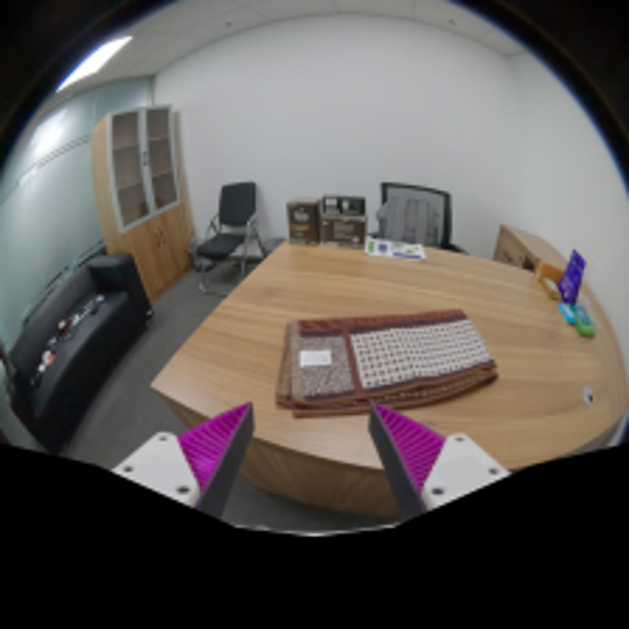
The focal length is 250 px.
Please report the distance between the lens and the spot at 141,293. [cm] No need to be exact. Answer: 145
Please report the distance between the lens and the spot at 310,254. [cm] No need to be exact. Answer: 73
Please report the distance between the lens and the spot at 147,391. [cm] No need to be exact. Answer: 114
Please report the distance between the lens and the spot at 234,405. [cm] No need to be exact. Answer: 33
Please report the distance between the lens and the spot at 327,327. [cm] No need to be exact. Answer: 44
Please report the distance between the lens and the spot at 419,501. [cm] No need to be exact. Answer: 6
